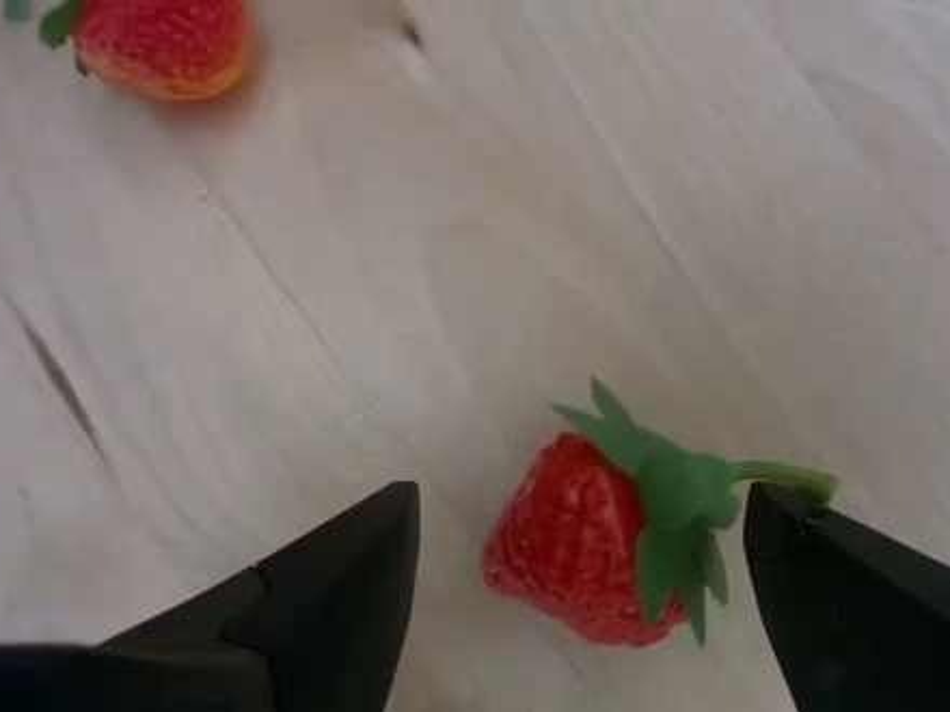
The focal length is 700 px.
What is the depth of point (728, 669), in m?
0.119
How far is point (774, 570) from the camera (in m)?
0.095
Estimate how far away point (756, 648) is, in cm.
11.9
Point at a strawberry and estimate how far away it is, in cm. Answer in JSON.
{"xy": [601, 549], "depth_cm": 9.5}
